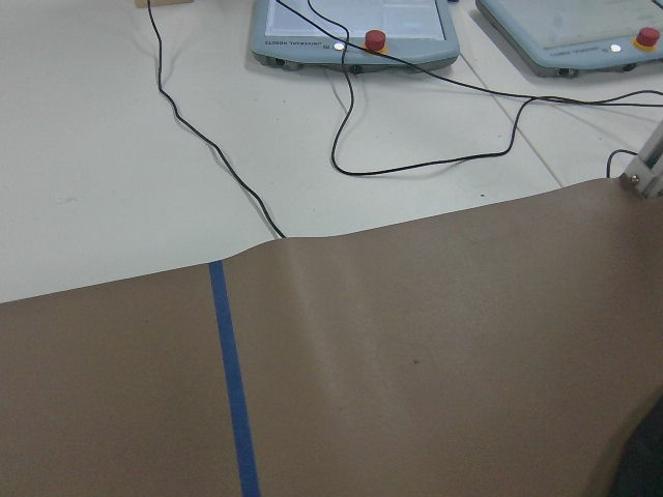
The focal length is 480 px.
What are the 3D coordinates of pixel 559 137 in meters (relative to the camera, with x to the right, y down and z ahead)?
(0.297, -0.149, 0.628)

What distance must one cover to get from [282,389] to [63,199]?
0.376m

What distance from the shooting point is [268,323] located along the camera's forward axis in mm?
339

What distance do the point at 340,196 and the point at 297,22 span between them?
0.321 metres

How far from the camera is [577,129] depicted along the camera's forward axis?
2.090ft

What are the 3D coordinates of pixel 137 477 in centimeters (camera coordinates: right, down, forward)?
(-11.3, 13.1, 27.8)

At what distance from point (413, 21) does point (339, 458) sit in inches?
25.58

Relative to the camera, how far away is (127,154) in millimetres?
580

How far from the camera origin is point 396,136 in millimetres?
618

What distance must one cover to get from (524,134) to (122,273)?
51.4 centimetres

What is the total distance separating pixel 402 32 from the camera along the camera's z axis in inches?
27.71

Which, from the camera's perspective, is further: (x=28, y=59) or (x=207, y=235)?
(x=28, y=59)

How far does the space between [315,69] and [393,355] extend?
497 mm

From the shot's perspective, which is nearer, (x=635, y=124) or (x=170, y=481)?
(x=170, y=481)

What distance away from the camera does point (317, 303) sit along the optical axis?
1.146ft

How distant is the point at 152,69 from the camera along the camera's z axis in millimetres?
680

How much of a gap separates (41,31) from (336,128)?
49.0 centimetres

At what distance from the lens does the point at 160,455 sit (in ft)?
0.939

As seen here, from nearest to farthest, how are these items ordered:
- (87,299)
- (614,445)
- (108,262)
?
1. (614,445)
2. (87,299)
3. (108,262)

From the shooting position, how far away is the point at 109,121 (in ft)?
2.013

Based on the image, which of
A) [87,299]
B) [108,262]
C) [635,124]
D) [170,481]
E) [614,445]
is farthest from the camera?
[635,124]

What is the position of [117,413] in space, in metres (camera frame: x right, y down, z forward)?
(-0.133, 0.101, 0.299)

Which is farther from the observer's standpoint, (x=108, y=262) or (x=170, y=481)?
(x=108, y=262)
